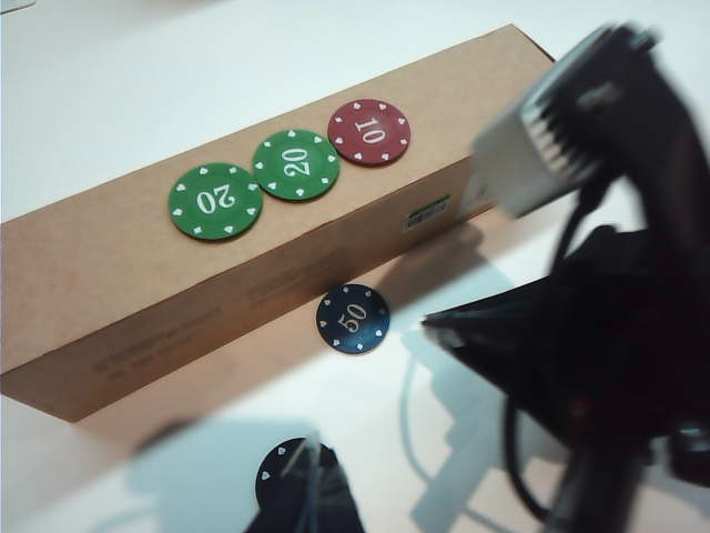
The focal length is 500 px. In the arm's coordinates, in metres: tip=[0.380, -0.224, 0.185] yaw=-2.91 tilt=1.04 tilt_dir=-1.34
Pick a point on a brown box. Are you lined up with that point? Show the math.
Brown box: pixel (133, 289)
Going straight down, the gripper lands at: (339, 527)
Offset right in the picture ≈ -0.081 m
Offset up in the picture ≈ 0.077 m
Picture right, in the arm's axes = (cos(yaw), sin(yaw)) = (cos(-2.91), sin(-2.91)) = (-0.973, -0.230)
Picture up, in the arm's axes = (-sin(yaw), cos(yaw)) = (0.230, -0.973)
Move = offset right × picture right + offset up × picture up = -0.081 × (-0.973, -0.230) + 0.077 × (0.230, -0.973) = (0.097, -0.056) m
Target = tip + move = (0.380, -0.224) + (0.097, -0.056) = (0.477, -0.280) m
Distance to move = √(0.097² + (-0.056)²) = 0.112 m
Lined up (within 0.02 m)? 0.112 ≥ 0.02, so no
